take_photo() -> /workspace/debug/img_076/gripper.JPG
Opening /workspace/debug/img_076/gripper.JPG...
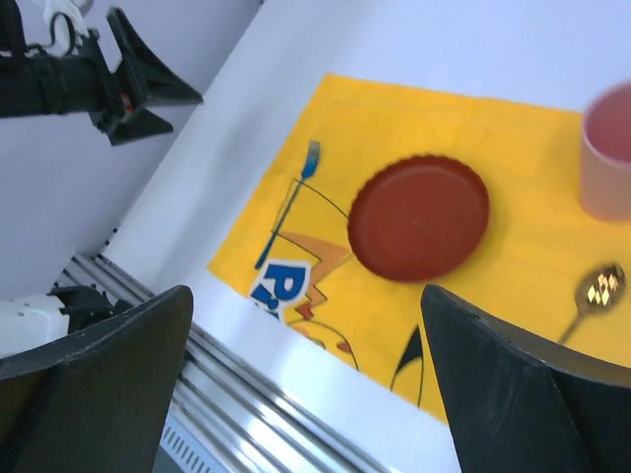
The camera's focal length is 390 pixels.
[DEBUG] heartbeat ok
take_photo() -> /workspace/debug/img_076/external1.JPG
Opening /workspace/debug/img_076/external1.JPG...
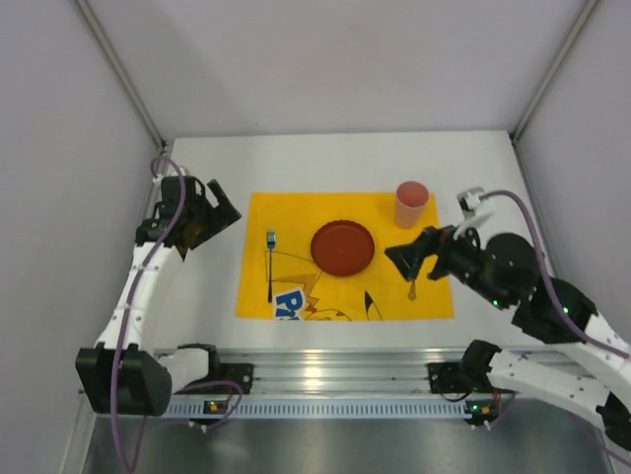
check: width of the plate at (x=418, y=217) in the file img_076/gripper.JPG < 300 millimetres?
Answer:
yep
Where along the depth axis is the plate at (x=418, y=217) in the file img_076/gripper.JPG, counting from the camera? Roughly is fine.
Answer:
The plate at (x=418, y=217) in the file img_076/gripper.JPG is at a depth of 484 millimetres.
